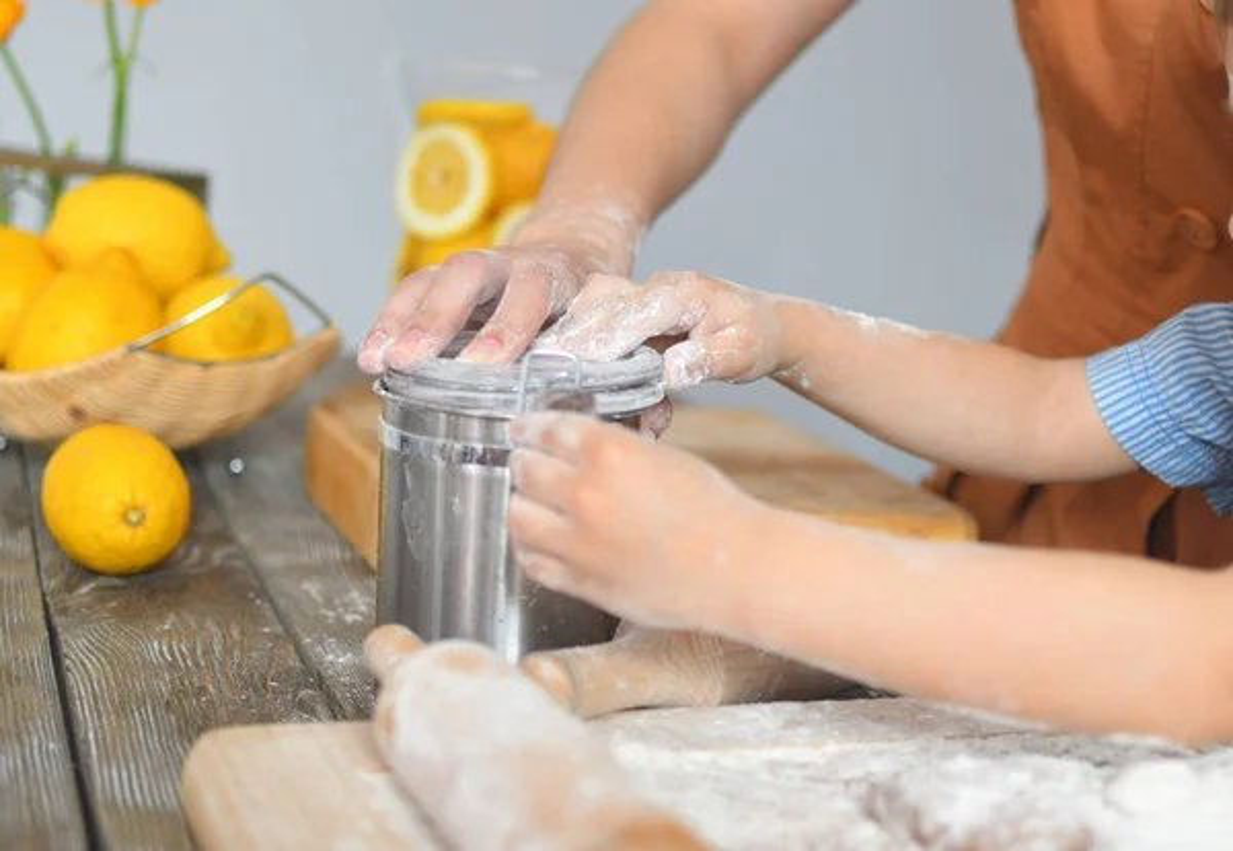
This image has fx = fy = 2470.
Could you work out the distance between the lemon in basket at pixel (136, 231) and the clear glass jar at pixel (471, 153)? I need it in centimeters. Leave out the unit.
24.4
What is the depth value of the sifter lid at pixel (527, 381)? I need it in centimeters. Leave out the unit.
93.9
Tell me the distance from the camera to the rolling pin at pixel (673, 675). I need it in centimeters. Leave out the unit.
97.0
Depth reading at the clear glass jar at pixel (471, 153)? I need it in centimeters. Leave out the unit.
147.4
In terms of distance to the camera, which is greater: the lemon in basket at pixel (136, 231) or the metal canister at pixel (473, 494)?
lemon in basket
In the actual world, the sifter lid at pixel (527, 381) is how far from the metal canister at pixel (473, 494)? I need it in centimeters. Leave out the unit.
5.0
depth from camera for the surface at (555, 482)
I need it in centimeters. Leave out the unit.
89.5
